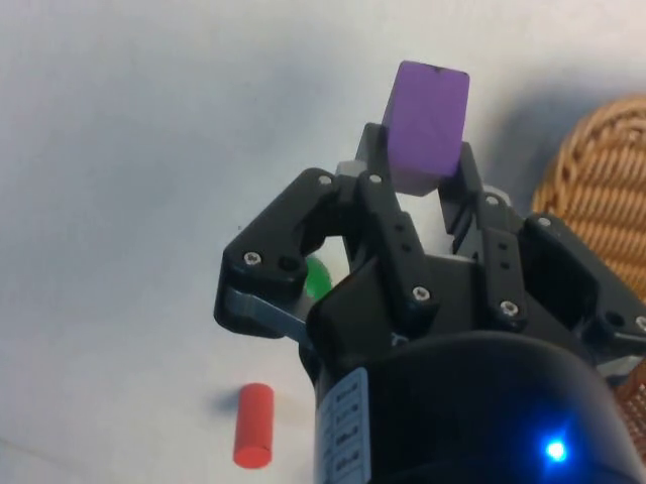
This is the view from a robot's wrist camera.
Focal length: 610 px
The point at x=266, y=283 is 213 mm above the tabletop.
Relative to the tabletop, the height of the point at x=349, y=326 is 231 mm.
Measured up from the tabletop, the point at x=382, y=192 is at 176 mm.
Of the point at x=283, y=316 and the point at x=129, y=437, the point at x=283, y=316 is higher.
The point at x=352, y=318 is 228 mm above the tabletop.
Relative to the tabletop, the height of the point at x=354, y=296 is 220 mm.
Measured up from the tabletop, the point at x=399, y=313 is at 227 mm.
